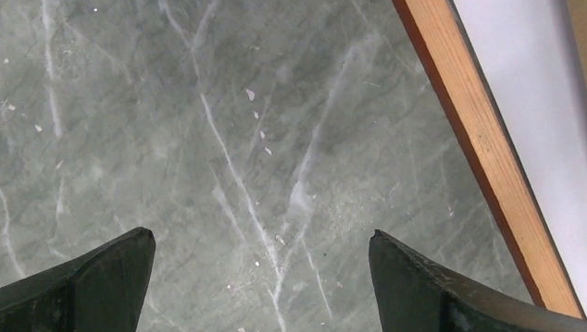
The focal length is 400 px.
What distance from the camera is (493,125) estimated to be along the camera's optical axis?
20.0 centimetres

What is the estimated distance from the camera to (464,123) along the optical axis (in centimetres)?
19.5

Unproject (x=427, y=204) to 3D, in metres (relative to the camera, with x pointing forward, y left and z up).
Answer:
(0.223, -0.073, -0.022)

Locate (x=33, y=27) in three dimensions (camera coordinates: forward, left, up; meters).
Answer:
(0.188, 0.124, 0.066)

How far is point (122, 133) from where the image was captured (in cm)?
20.3

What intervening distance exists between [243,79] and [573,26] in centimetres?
15.2

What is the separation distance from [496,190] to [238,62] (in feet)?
0.482

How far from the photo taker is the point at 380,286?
132mm

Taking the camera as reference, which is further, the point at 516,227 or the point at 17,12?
the point at 516,227

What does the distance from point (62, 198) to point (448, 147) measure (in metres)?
0.210

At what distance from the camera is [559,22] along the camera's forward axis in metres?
0.199

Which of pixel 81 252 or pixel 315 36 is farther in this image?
pixel 81 252

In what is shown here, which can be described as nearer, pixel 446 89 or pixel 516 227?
pixel 446 89

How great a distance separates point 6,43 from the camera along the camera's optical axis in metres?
0.189

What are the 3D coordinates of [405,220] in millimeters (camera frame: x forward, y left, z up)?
(225, -62, -31)

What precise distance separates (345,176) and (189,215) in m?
0.088

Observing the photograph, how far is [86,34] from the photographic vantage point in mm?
190

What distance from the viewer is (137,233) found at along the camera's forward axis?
130 millimetres

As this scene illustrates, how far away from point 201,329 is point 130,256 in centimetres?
13.9

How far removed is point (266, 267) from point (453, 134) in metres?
0.126

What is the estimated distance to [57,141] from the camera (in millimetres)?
203
